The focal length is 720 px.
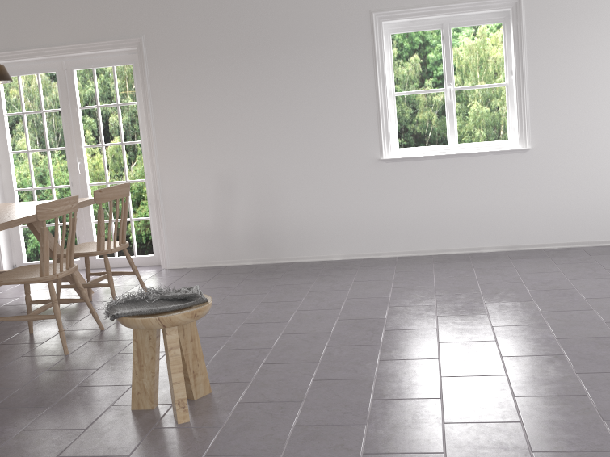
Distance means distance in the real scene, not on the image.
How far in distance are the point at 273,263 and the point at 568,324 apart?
3000mm

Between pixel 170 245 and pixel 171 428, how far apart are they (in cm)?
361

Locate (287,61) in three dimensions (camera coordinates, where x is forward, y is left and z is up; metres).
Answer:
(6.09, 0.15, 1.43)

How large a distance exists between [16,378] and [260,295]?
1.84 meters

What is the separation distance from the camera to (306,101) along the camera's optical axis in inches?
241

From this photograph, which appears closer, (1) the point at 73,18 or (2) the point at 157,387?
(2) the point at 157,387

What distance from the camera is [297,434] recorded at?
289 centimetres

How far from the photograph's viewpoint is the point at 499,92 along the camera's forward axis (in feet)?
19.9

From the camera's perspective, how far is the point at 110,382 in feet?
12.1

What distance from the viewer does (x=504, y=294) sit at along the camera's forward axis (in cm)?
470

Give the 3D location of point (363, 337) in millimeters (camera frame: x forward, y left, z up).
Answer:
(4062, -333, -613)

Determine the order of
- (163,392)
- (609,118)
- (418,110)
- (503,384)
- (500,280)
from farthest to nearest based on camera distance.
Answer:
(418,110)
(609,118)
(500,280)
(163,392)
(503,384)

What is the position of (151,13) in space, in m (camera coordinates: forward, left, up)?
(6.22, 1.34, 1.88)

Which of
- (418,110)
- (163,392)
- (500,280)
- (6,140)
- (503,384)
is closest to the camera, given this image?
(503,384)

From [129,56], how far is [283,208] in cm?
200

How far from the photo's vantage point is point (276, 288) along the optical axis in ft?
17.8

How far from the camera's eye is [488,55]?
6017 mm

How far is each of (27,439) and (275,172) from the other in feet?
11.8

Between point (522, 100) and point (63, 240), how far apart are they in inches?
147

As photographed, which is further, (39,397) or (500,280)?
(500,280)

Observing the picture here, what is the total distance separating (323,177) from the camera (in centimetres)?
621

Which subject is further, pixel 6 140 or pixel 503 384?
pixel 6 140

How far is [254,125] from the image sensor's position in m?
6.23
